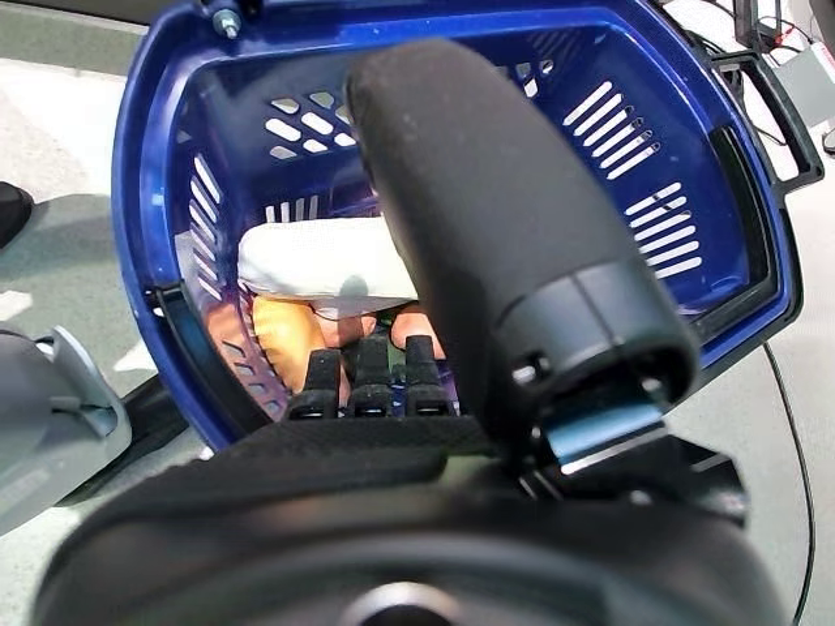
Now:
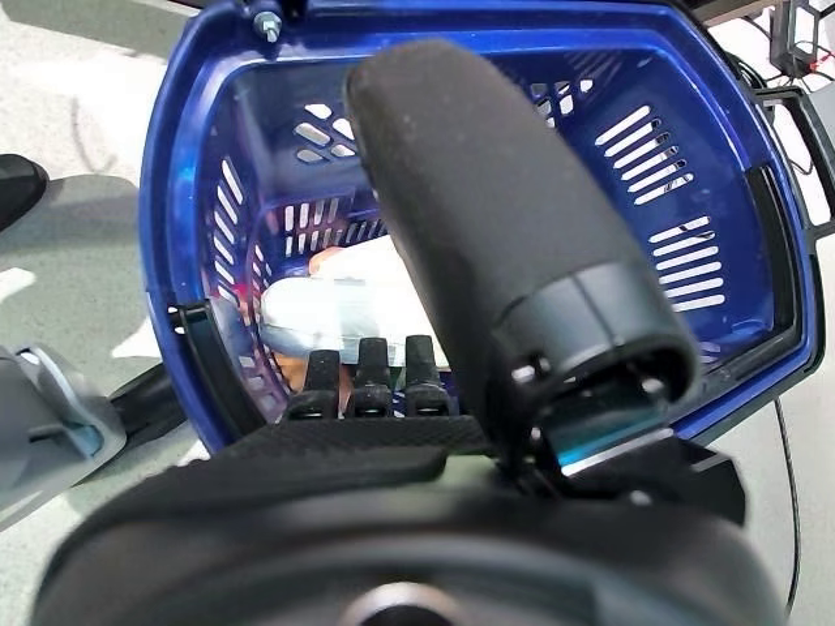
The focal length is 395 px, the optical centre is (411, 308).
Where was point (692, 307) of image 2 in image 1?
[672, 272]
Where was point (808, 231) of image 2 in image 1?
[776, 187]
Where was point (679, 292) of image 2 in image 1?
[658, 260]
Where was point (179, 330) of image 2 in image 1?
[157, 312]
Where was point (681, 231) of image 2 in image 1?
[654, 200]
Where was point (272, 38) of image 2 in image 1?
[231, 35]
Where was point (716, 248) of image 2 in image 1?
[690, 212]
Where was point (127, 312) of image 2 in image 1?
[120, 327]
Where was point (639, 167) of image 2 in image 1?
[608, 142]
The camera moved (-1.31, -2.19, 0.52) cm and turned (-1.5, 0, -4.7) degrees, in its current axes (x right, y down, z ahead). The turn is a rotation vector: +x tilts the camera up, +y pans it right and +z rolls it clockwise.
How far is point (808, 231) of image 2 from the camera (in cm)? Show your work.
In image 1: (776, 187)
Lens distortion: small
Corrected for the turn = (776, 187) rotated by (1.5, 0, 4.7) degrees = (788, 206)
Disparity in y = 206 - 231 = -25 px
Pixels from centre = 206 - 308 = -102 px
Depth = (focal length * move down - pixels from centre * move ahead) / disparity = (395 * (-2.19) - (-102) * 0.52) / (-25) = (-865.05 - (-53.04)) / (-25) = -812.01 / (-25) = 32.5 cm
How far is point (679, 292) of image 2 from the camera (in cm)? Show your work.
In image 1: (658, 260)
Lens distortion: small
Corrected for the turn = (658, 260) rotated by (1.5, 0, 4.7) degrees = (662, 270)
Disparity in y = 270 - 292 = -22 px
Pixels from centre = 270 - 308 = -38 px
Depth = (focal length * move down - pixels from centre * move ahead) / disparity = (395 * (-2.19) - (-38) * 0.52) / (-22) = (-865.05 - (-19.76)) / (-22) = -845.29 / (-22) = 38.4 cm
